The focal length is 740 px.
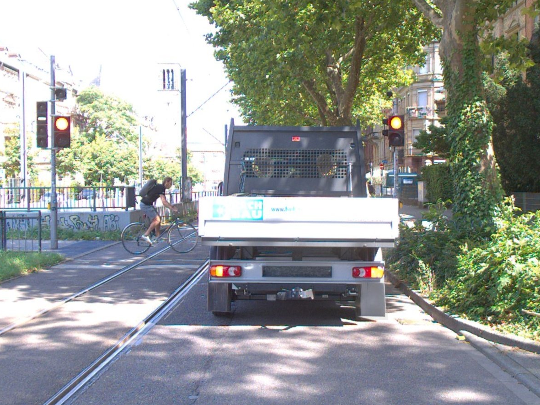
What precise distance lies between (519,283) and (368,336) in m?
1.72

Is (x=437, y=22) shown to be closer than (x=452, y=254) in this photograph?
No

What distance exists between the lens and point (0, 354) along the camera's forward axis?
6.89m

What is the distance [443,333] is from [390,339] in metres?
0.76

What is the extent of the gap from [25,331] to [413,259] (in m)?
6.68

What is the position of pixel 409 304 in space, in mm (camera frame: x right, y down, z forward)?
(1854, 1287, 9757)

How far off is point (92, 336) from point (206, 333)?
3.85 ft

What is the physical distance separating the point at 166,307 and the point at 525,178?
21603 mm

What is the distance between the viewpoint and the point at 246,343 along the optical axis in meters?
7.34

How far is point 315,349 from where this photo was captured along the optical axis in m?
7.20

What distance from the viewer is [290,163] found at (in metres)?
10.0

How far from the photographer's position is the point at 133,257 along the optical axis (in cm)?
1650

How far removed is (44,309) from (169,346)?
294 centimetres

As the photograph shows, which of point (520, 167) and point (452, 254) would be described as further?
point (520, 167)

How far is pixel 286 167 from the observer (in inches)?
396

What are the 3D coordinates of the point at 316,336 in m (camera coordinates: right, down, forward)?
(0.48, 1.32, 7.65)

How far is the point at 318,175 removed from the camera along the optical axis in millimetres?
9997

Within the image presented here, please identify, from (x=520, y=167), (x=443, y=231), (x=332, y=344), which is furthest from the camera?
(x=520, y=167)

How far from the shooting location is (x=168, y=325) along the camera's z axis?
27.0 ft

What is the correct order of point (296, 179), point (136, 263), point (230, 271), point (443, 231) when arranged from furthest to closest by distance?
point (136, 263)
point (443, 231)
point (296, 179)
point (230, 271)

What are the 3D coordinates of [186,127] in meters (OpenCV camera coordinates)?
(-4.14, -3.56, 36.86)

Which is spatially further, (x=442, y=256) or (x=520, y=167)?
(x=520, y=167)

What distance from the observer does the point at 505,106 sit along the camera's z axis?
27.5 metres
